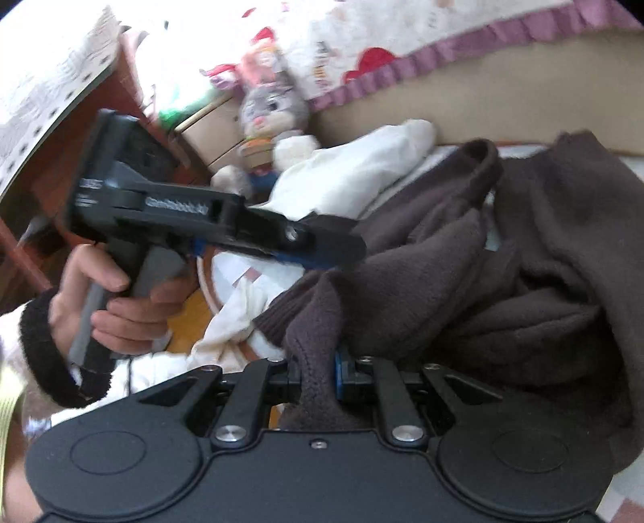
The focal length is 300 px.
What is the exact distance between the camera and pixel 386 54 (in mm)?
477

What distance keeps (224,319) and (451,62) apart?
585mm

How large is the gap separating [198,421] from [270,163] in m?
0.81

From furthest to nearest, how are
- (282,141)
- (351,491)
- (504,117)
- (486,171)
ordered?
(282,141) → (504,117) → (486,171) → (351,491)

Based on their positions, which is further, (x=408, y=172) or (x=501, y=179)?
(x=408, y=172)

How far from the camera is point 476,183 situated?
26.2cm

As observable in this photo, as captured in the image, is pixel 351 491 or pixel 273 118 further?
pixel 273 118

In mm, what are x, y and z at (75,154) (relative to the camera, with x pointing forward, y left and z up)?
(518, 608, 309)

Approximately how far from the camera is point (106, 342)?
0.532 feet

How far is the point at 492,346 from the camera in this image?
16.6 centimetres

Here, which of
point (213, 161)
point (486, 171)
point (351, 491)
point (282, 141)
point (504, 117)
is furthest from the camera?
point (213, 161)

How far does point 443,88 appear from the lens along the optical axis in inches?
17.71

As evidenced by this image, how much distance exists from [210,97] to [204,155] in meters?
0.21

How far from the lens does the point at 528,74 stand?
288 mm

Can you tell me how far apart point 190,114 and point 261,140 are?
1.099 ft

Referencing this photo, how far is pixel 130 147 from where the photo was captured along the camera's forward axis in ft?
0.52

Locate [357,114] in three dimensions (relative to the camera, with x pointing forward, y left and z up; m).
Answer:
(0.702, -0.104, 0.428)

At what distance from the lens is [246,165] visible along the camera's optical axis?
2.644 feet

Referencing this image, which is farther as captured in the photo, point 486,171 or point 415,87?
point 415,87

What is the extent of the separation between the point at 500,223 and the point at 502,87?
28.8 centimetres

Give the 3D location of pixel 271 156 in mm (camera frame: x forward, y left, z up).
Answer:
(779, 127, 334)

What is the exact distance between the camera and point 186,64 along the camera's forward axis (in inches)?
32.81

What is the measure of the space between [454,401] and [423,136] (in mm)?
596
